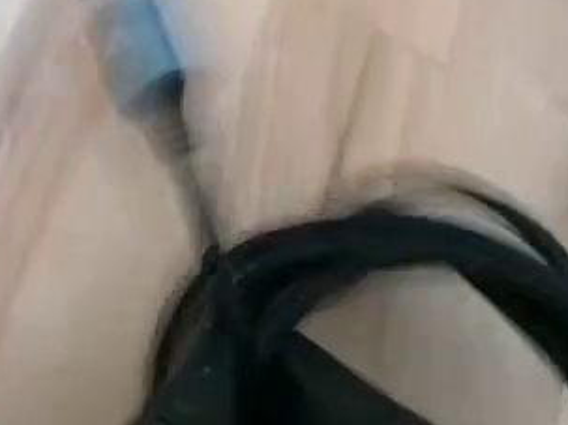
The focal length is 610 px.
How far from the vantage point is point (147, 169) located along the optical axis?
11.5cm

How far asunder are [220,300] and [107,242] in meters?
0.02

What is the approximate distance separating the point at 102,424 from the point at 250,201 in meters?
0.05

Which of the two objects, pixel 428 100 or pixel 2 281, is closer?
pixel 2 281

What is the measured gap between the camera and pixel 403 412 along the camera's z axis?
2.93 inches

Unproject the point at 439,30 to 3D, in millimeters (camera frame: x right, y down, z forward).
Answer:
(36, -43, 156)

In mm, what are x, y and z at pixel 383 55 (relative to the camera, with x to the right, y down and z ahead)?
(22, -36, 147)

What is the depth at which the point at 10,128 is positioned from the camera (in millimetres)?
107

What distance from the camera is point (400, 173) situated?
0.14 metres

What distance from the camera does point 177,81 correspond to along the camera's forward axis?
12.1 centimetres

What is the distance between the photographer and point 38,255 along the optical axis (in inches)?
4.07

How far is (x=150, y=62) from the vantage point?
0.393 ft

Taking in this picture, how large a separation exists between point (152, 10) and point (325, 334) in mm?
74

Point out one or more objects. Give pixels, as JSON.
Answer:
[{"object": "black coiled USB-C cable", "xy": [512, 278]}]

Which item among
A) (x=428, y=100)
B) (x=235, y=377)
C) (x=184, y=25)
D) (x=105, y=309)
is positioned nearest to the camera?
(x=235, y=377)

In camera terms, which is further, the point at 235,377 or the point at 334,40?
the point at 334,40

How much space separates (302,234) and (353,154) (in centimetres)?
2.9

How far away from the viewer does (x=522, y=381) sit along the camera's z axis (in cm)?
13.6
